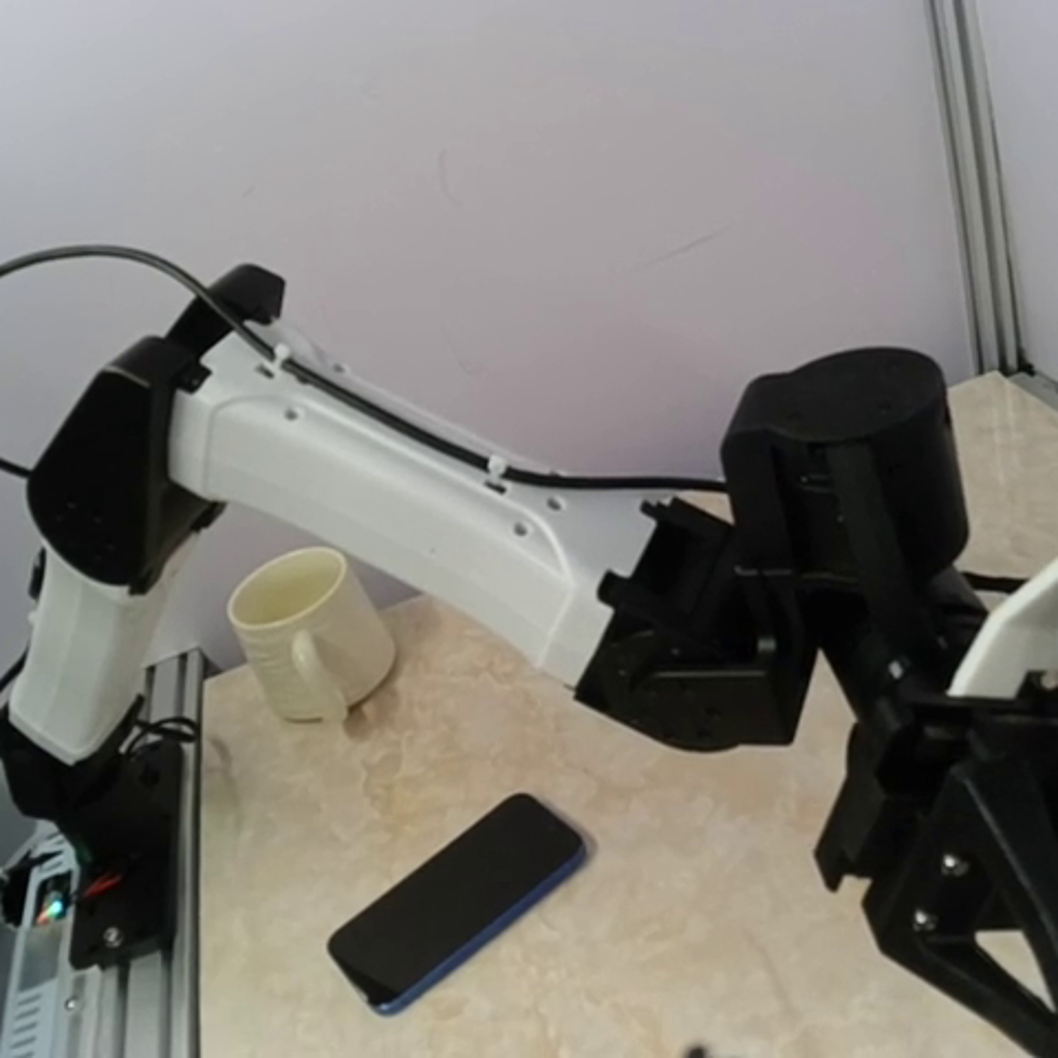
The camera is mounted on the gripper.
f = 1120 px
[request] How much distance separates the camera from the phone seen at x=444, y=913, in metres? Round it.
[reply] Maybe 0.59 m.
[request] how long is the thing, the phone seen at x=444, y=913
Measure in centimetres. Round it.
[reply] 15 cm or so.
